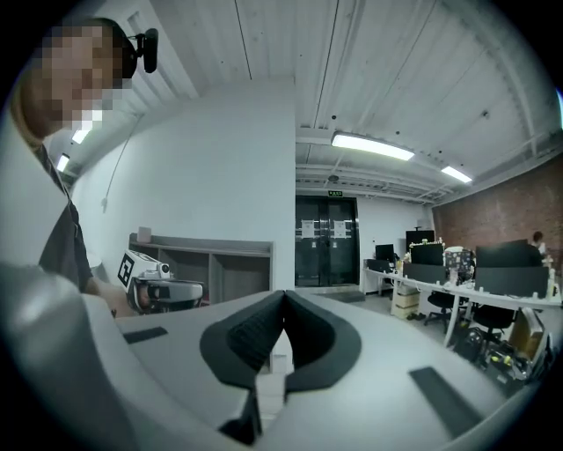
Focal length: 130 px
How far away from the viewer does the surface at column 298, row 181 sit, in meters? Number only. 3.255
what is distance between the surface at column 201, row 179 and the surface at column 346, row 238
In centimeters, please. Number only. 362.9
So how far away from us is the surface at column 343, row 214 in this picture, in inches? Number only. 142.0
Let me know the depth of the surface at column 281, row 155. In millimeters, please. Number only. 739
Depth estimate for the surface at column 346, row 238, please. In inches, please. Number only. 137.8
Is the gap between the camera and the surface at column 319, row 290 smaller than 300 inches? Yes.
